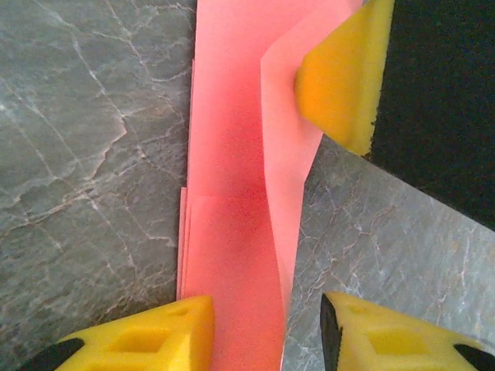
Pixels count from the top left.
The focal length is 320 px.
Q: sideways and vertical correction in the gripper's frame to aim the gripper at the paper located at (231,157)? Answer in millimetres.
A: Left 11mm, up 35mm.
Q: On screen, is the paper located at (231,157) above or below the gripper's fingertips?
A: Above.
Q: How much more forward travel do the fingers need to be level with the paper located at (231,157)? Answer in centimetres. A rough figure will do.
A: About 3cm.
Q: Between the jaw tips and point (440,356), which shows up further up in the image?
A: The jaw tips.
